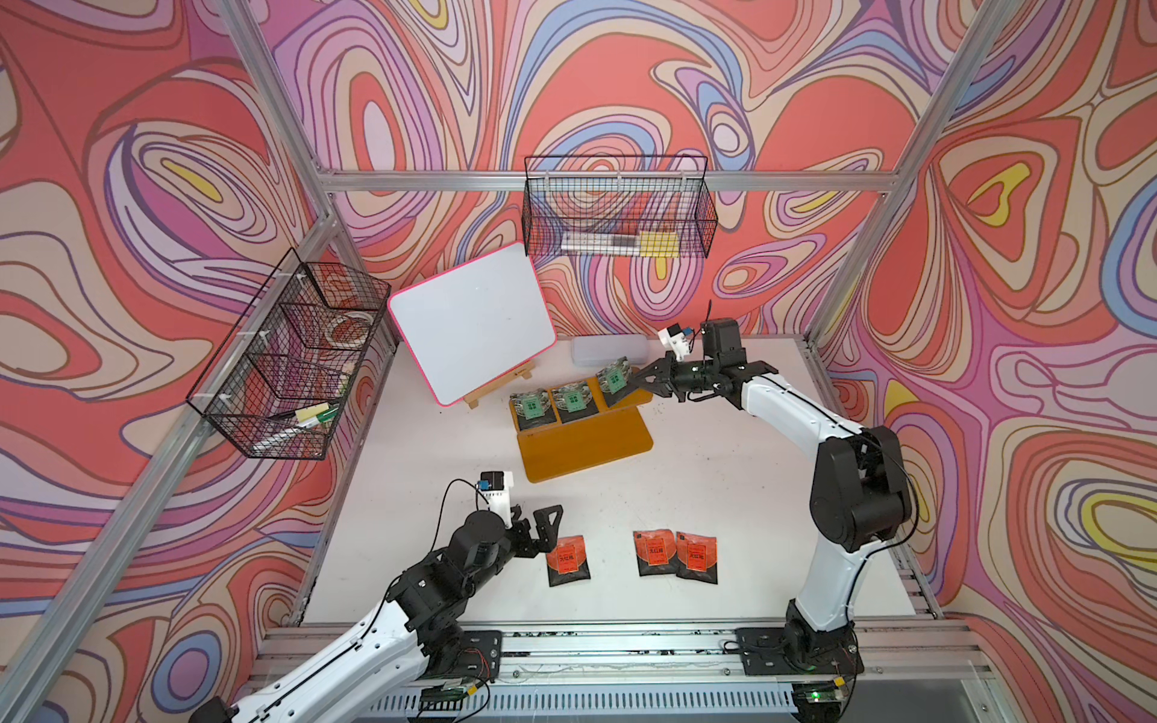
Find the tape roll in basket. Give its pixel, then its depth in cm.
(365, 317), 89.2 cm
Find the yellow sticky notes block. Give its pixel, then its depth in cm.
(667, 241), 92.9 cm
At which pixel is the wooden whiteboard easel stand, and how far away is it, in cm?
(524, 371), 110.0 cm
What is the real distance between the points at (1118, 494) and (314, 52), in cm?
133.2
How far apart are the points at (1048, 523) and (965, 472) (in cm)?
14.0
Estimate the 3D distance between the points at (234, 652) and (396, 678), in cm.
32.1
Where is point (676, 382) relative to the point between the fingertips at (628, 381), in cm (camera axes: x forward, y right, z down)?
-7.0, 8.0, 0.3
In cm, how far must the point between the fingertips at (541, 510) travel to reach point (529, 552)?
10.9
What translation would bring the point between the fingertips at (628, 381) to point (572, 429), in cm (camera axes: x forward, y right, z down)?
1.0, -11.2, 9.7
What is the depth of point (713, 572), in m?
0.834
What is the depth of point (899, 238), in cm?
94.6
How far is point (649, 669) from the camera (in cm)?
74.0
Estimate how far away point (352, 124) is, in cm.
84.3
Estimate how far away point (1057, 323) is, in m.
0.620
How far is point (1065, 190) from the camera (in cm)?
60.6
